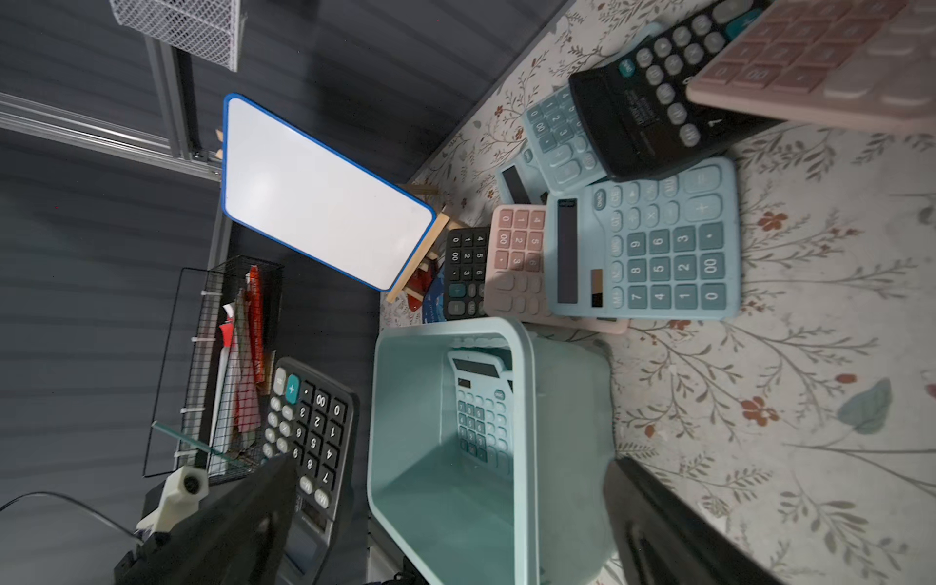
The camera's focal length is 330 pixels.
Which sideways direction, left or right, would not bring the gripper nearer to the pink calculator located at column 830, row 62 as the camera sees it? Left.
If an editor dragged the two together until they overlapped, respecting occlusion by depth, which of the pink calculator located at column 830, row 62 or the black calculator located at column 651, row 132 would stay fully visible? The pink calculator.
Suppose the pink calculator located at column 830, row 62 was accidentally set down in the black calculator located at column 651, row 132's spot. To return it, should it go left or right in this view? Right.
The black calculator located at column 651, row 132 sits toward which compass direction, west or east, if this photo was taken with the camera level and looking north? East.
